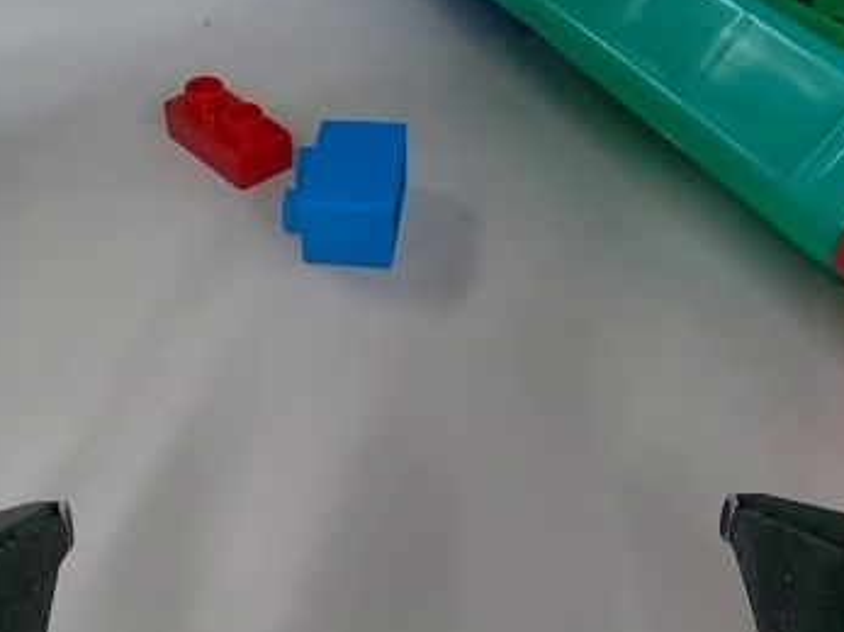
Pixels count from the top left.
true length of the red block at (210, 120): 0.03 metres
